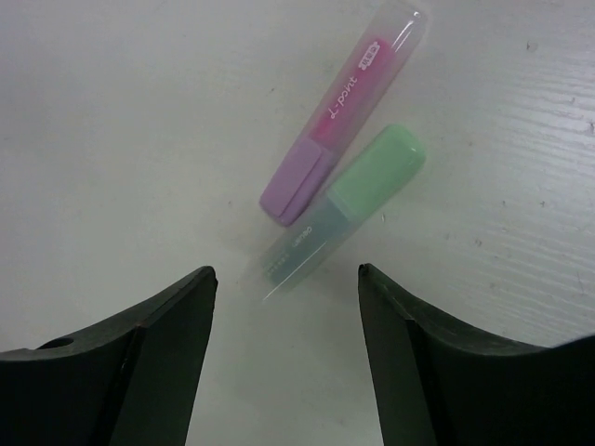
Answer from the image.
Determine whether the pink highlighter seen at (341, 113) is located at a distance greater than 38 centimetres from the camera.
Nope.
How far is point (422, 281) from where the picture was taken, in centimeters?
17.1 centimetres.
I'm trying to figure out if the green highlighter seen at (347, 203) or the white bench seen at (121, 121) is closer to the camera. Which?
The green highlighter.
Looking at this photo, is point (527, 290) farther from the camera than point (79, 173)?
Nope.
Depth to point (493, 82), please. Measure in centimeters.
15.6 centimetres.
Now find how far the white bench seen at (121, 121) is from the green highlighter seen at (347, 203). Measure in centimeters.
17.4 centimetres.
Estimate the camera's range to point (156, 244). Measure in centimeters.
23.9 centimetres.
